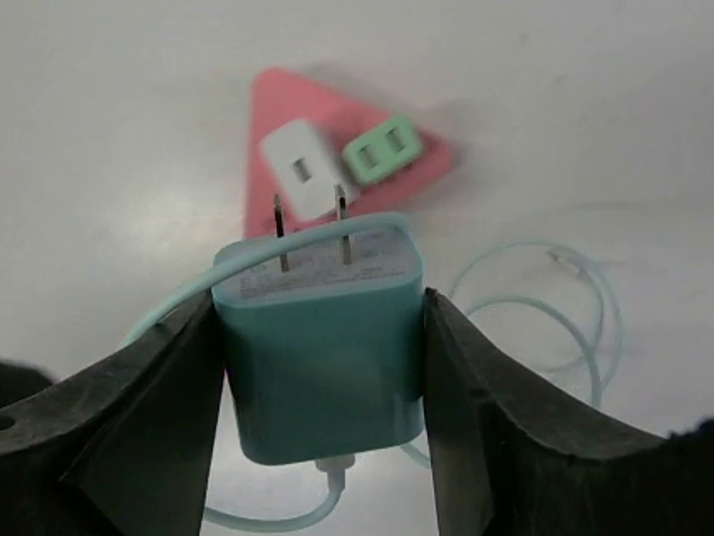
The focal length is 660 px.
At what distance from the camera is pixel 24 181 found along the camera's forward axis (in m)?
0.51

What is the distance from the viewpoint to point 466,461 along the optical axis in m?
0.09

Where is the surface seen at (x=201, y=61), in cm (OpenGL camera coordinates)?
(-11.5, 15.4, -47.7)

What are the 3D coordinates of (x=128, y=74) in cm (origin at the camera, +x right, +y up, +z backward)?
(-17.5, 14.8, -49.1)

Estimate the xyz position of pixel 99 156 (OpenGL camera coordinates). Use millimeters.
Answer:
(-196, 85, -494)

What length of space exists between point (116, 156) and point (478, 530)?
470 millimetres

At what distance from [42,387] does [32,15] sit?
0.41m

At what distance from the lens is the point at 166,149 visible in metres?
0.48

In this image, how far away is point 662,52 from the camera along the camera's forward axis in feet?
1.33

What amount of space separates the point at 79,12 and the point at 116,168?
0.13 metres

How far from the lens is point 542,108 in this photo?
0.42 m

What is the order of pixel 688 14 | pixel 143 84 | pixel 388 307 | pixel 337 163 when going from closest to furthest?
pixel 388 307, pixel 337 163, pixel 688 14, pixel 143 84

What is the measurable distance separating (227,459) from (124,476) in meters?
0.40

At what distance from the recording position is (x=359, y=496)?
0.44 meters

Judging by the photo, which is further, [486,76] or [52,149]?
[52,149]

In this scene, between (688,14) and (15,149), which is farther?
(15,149)

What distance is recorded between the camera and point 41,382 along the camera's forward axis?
0.22 m

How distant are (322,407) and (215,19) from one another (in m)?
0.41

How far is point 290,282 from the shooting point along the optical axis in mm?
128

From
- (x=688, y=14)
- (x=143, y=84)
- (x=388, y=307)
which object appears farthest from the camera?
(x=143, y=84)

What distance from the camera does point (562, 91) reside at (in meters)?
0.42

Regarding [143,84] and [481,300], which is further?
[143,84]

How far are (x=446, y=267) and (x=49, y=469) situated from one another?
15.02 inches
